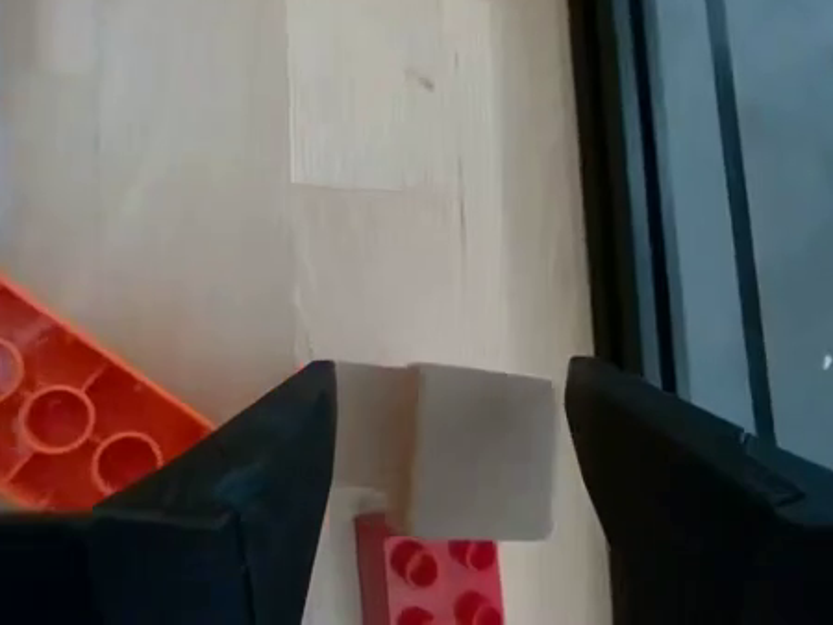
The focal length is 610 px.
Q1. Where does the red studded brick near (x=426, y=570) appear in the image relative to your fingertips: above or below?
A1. Below

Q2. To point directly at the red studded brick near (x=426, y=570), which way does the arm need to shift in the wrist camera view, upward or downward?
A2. Down

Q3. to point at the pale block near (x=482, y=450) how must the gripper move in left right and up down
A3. Right 0.007m; down 0.009m

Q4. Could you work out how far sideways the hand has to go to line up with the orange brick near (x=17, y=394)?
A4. Left 0.079m

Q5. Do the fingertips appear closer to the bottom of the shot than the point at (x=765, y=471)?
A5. No

